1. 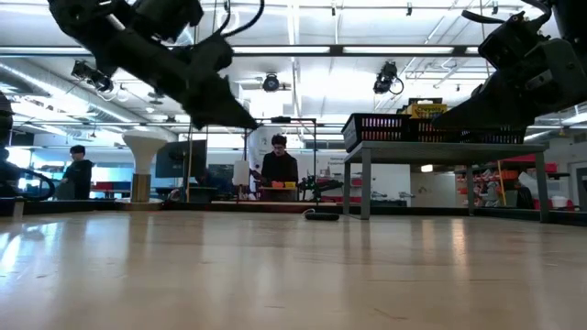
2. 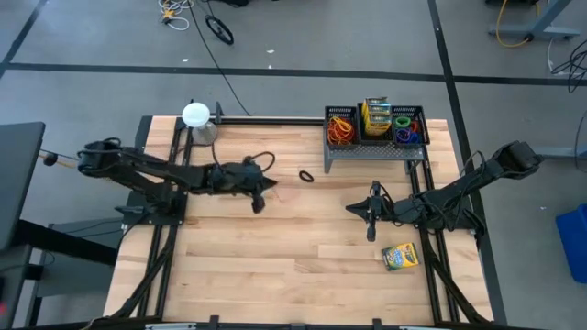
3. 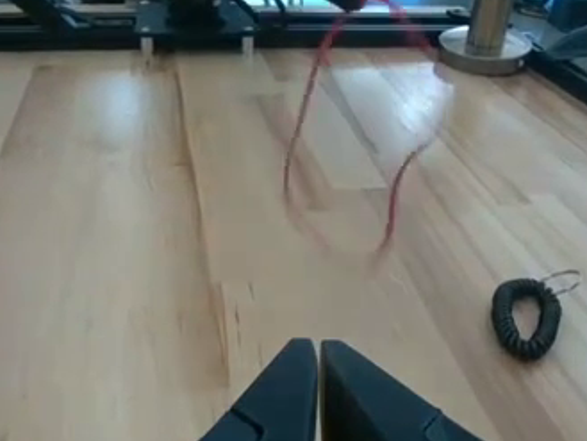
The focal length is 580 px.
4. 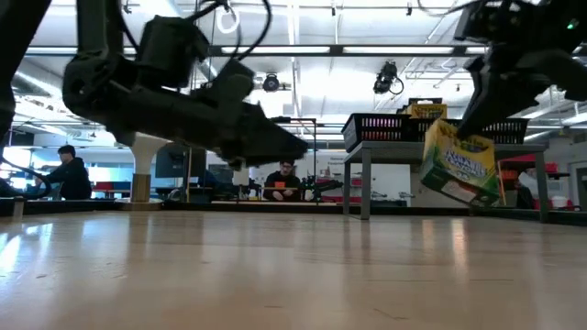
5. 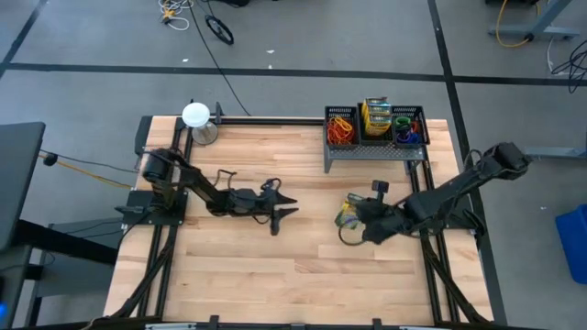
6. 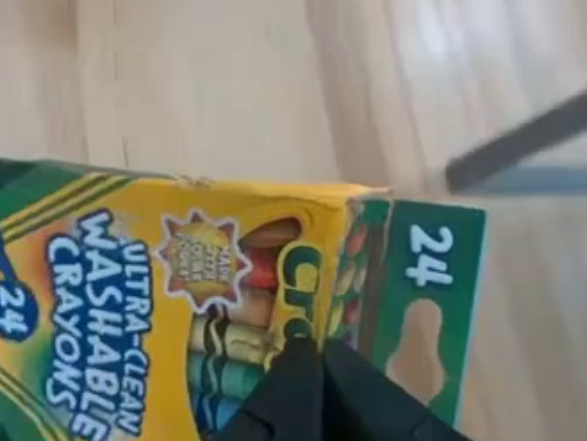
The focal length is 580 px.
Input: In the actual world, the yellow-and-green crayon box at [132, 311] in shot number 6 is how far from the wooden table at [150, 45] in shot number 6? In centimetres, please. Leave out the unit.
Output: 15.5
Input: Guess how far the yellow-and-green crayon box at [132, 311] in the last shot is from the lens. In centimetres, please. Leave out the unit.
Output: 11.9
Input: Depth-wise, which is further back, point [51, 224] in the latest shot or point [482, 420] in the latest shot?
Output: point [482, 420] in the latest shot
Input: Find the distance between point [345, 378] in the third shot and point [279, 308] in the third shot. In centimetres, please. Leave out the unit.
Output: 21.7
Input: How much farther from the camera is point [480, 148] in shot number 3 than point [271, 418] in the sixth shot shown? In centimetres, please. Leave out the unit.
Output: 41.0
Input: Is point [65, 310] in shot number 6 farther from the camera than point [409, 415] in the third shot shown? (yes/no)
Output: Yes.
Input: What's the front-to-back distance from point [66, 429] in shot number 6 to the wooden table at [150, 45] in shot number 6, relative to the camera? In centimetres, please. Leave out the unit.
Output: 11.9
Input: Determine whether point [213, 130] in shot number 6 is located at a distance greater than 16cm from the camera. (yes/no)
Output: Yes.
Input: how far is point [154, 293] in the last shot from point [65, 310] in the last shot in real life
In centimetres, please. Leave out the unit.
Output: 2.3
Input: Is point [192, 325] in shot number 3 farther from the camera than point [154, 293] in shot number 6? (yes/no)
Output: Yes.
